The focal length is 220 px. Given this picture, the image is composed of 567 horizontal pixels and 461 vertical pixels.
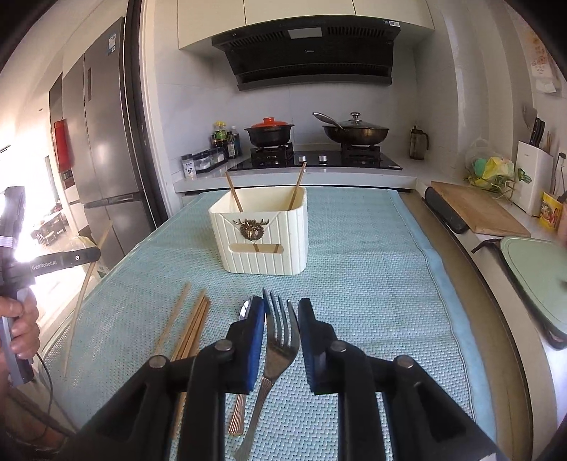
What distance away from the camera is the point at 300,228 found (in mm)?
346

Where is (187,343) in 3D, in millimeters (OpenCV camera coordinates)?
(-135, 157, 258)

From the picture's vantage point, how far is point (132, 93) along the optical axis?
643 millimetres

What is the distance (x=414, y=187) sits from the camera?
69.9cm

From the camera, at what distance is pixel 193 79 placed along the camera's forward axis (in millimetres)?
936

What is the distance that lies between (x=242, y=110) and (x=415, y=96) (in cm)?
107.2

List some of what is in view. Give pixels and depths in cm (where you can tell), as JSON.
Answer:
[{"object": "spoon", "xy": [244, 312]}, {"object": "holder", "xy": [262, 234], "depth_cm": 34.6}, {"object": "wooden cutting board", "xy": [477, 212]}, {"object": "grey fridge", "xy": [105, 141], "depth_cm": 80.8}, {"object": "lidded wok", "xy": [355, 132], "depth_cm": 82.6}, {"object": "mat", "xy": [373, 284], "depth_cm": 34.3}]

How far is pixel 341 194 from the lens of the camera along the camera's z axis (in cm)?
71.4

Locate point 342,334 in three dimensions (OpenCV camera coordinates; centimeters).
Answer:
(8.0, 13.9, 26.5)

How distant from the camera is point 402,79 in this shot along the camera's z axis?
36.37 inches

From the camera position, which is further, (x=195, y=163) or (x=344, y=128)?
(x=195, y=163)

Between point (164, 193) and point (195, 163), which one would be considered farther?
point (195, 163)

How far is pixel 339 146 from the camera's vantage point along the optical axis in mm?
1224

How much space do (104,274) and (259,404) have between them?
7.098 ft

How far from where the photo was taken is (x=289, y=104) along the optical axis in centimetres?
116.5

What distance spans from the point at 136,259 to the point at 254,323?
0.54 metres

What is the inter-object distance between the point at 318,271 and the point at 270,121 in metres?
0.86

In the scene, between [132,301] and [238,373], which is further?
[132,301]
